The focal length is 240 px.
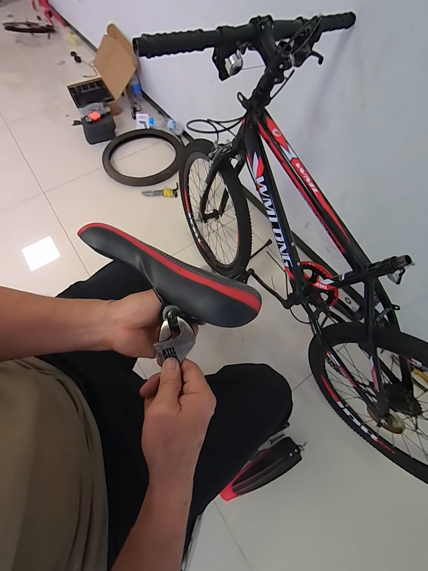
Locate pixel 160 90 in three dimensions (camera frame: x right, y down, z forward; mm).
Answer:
(-358, -1303, 1575)

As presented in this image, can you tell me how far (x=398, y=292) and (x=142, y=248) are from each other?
91.3 cm

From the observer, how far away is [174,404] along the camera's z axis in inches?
9.80

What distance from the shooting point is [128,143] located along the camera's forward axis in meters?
1.522

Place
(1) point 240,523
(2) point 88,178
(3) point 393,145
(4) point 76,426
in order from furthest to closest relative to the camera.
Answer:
(2) point 88,178 → (1) point 240,523 → (3) point 393,145 → (4) point 76,426

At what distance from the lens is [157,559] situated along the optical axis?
19.7 centimetres

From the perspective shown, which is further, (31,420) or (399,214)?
(399,214)

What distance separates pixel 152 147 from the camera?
4.915ft

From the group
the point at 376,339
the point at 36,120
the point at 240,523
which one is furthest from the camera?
the point at 36,120

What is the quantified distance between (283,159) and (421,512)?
51.74 inches

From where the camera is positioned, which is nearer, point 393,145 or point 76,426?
point 76,426

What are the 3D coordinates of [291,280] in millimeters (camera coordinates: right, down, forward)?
(233, -15, 710)

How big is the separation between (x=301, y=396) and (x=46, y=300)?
3.404ft

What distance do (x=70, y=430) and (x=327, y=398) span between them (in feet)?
2.858

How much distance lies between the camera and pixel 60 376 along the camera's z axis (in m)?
0.351

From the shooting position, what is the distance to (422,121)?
2.047 ft

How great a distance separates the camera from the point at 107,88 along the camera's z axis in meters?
1.672

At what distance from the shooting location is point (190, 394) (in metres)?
0.260

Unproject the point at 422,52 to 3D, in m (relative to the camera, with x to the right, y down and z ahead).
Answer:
(0.485, -0.542, 0.548)

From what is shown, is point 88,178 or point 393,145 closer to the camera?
point 393,145

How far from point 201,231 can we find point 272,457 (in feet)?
3.062

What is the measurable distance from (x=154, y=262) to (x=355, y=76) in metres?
0.766

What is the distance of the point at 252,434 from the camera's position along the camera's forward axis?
16.70 inches
